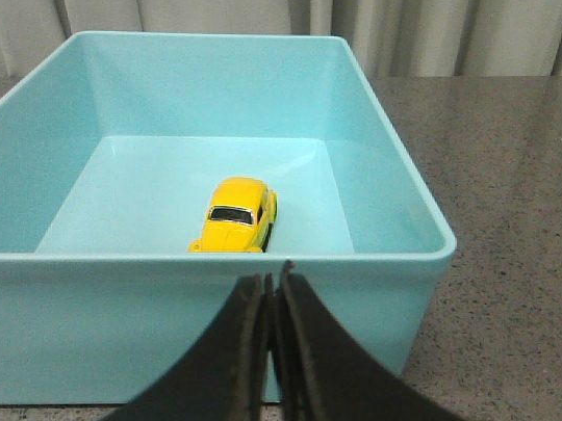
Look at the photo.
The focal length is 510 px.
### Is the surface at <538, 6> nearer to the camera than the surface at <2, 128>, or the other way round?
surface at <2, 128>

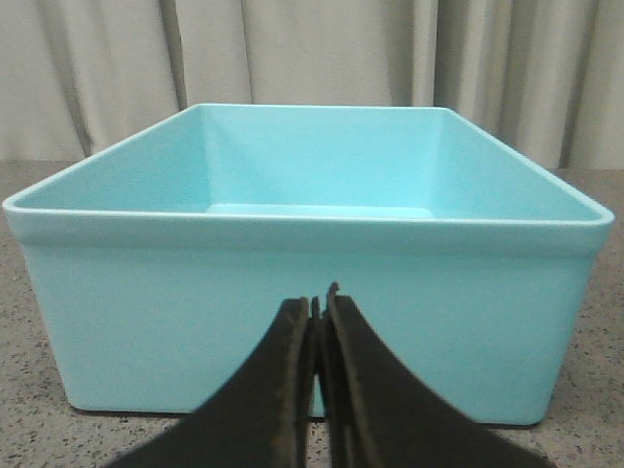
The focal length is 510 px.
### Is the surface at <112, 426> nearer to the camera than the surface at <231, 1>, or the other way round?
surface at <112, 426>

